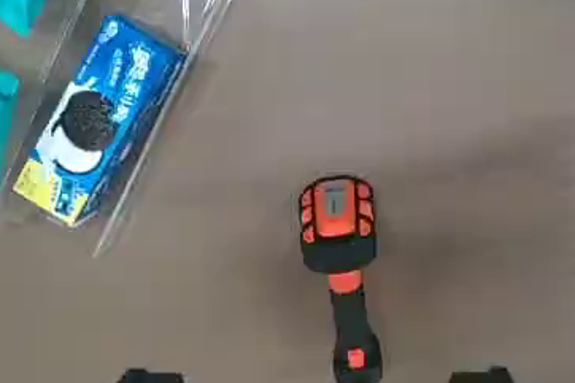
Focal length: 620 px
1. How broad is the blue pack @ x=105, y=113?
74 mm.
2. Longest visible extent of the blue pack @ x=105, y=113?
181 mm.
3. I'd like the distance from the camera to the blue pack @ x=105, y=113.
514 mm.
